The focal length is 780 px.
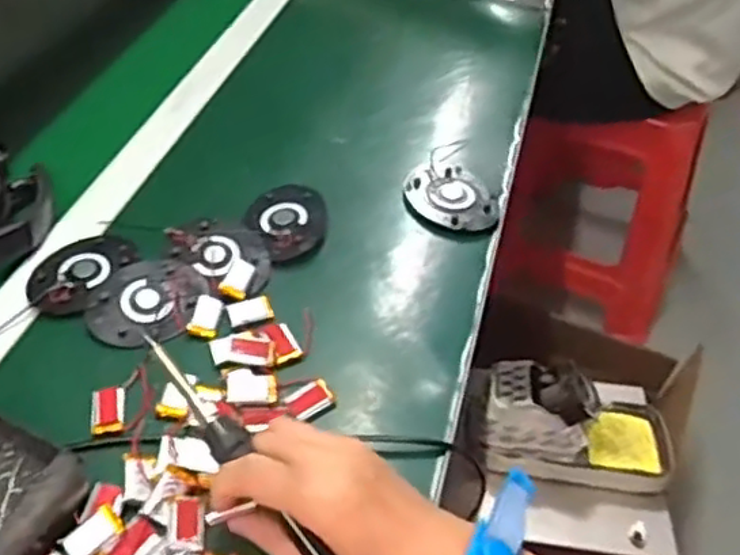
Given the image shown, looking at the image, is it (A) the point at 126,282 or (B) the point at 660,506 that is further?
(B) the point at 660,506

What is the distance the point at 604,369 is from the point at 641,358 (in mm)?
54

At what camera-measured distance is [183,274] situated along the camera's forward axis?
557mm

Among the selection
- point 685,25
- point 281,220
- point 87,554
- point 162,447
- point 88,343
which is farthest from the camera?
point 685,25

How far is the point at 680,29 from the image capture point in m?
1.150

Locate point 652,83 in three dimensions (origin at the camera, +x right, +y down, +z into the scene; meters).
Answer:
(0.435, -0.304, 1.238)

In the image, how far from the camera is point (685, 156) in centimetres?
140.3

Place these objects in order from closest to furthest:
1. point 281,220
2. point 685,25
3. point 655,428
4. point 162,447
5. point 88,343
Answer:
point 162,447, point 88,343, point 281,220, point 655,428, point 685,25

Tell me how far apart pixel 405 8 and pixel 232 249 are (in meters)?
0.516

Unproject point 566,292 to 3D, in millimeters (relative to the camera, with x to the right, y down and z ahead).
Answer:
(379, 26, 1565)

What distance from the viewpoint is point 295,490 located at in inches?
15.13

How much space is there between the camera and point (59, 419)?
46.8 cm

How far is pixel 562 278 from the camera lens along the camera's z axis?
61.71 inches

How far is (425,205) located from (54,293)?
303 mm

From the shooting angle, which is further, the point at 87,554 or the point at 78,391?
the point at 78,391

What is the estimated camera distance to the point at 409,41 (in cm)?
86.8

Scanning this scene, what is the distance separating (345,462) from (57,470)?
0.158 metres

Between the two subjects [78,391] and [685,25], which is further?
[685,25]

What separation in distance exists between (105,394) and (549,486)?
36.8 centimetres

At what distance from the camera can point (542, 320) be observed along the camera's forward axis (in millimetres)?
1190

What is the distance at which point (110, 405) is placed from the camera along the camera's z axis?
48.0cm

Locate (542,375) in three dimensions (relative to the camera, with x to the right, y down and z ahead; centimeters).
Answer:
(13.9, 7.8, 65.9)

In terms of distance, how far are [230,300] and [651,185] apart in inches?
41.70
